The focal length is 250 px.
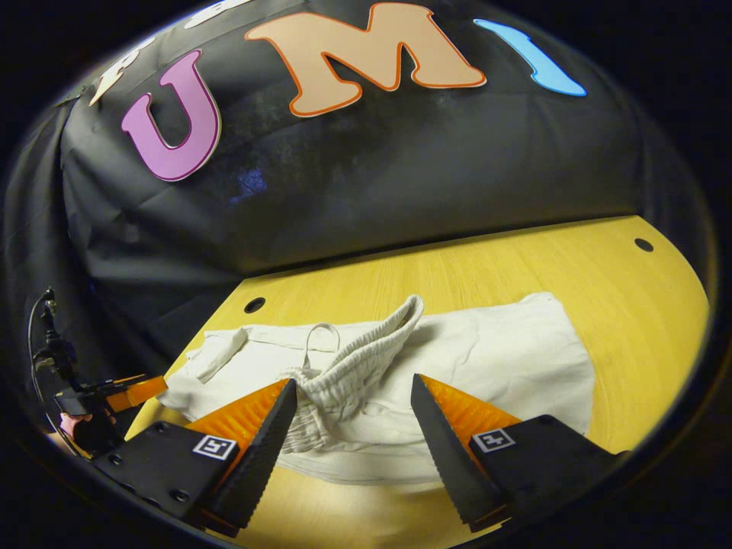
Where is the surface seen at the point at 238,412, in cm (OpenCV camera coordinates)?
(-6.2, 7.7, 9.0)

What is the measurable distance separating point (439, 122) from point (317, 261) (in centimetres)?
36.8

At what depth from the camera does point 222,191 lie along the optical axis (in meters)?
0.352

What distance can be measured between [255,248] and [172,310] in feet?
1.317

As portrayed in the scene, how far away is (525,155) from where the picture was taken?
0.286 meters

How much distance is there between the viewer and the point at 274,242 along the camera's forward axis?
43.8cm

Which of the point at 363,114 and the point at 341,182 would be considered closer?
the point at 363,114

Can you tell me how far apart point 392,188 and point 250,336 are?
0.350 meters

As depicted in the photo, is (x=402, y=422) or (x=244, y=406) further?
(x=402, y=422)

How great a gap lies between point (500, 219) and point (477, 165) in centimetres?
11.7

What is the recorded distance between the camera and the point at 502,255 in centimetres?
35.8

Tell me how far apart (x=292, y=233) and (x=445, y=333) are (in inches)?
12.61

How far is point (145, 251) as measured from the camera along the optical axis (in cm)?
41.9

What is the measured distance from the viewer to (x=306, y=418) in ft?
0.469

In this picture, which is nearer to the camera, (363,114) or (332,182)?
(363,114)

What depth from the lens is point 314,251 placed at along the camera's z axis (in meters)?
0.450

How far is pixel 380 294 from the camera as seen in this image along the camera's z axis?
377mm

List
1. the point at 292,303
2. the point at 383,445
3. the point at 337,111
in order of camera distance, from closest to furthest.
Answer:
1. the point at 383,445
2. the point at 337,111
3. the point at 292,303

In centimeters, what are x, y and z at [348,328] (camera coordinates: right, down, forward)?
(-2.3, 8.3, 32.5)

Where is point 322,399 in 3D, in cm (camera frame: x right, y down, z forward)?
(-2.9, 10.0, 14.8)

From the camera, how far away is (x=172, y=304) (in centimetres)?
53.7

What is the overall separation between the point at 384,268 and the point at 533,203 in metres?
0.308

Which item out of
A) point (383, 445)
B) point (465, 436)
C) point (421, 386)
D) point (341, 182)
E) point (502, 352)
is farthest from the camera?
point (341, 182)
